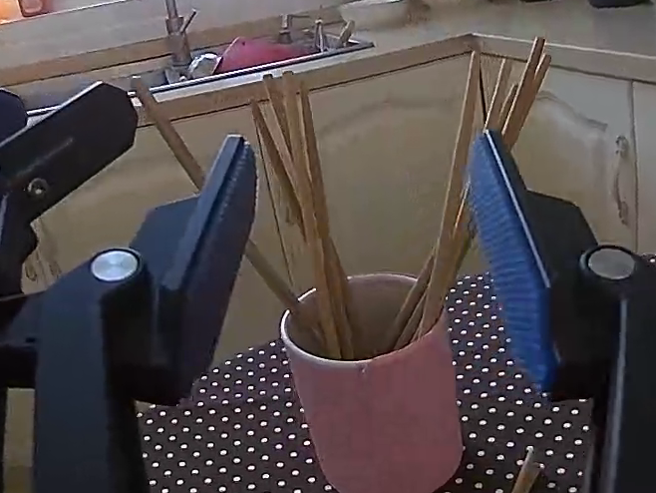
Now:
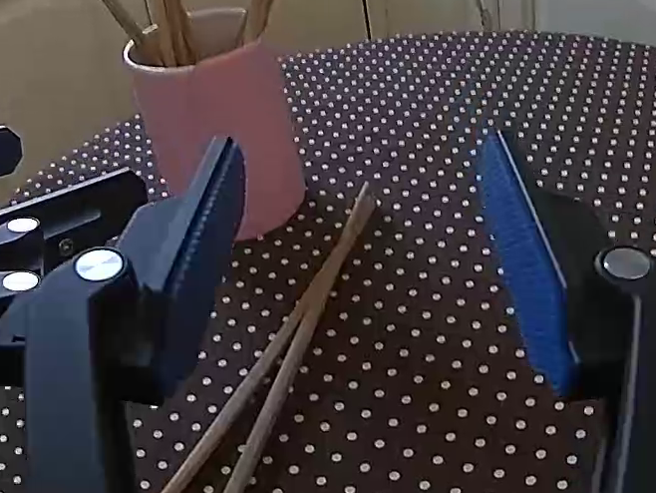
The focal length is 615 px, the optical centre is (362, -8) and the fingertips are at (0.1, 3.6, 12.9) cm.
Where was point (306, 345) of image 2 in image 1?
out of view
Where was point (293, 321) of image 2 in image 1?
out of view
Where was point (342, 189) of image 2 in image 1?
[502, 449]
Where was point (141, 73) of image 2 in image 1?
[302, 359]
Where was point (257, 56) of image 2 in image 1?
[432, 347]
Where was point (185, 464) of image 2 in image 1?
out of view
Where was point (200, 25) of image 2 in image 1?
[361, 290]
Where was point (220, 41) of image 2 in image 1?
[384, 312]
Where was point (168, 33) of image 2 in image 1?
[329, 305]
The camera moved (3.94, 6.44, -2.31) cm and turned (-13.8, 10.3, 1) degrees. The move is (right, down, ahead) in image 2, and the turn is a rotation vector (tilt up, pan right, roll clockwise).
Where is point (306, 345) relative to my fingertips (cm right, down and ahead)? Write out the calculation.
Match in image 1: out of view, so can't triangulate
Estimated depth ≈ 23.2 cm
Right of the camera ≈ -2.4 cm
Down from the camera ≈ 15.2 cm
From the fingertips = (right, down, depth) − fingertips = (-2.4, 15.2, 23.2) − (0.1, 3.6, 12.9) = (-2.5, 11.6, 10.3) cm
Is that point where the fingertips would close? no
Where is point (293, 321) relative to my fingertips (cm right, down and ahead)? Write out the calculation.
Match in image 1: out of view, so can't triangulate
Estimated depth ≈ 24.5 cm
Right of the camera ≈ -3.1 cm
Down from the camera ≈ 14.7 cm
From the fingertips = (right, down, depth) − fingertips = (-3.1, 14.7, 24.5) − (0.1, 3.6, 12.9) = (-3.2, 11.1, 11.6) cm
Is that point where the fingertips would close? no
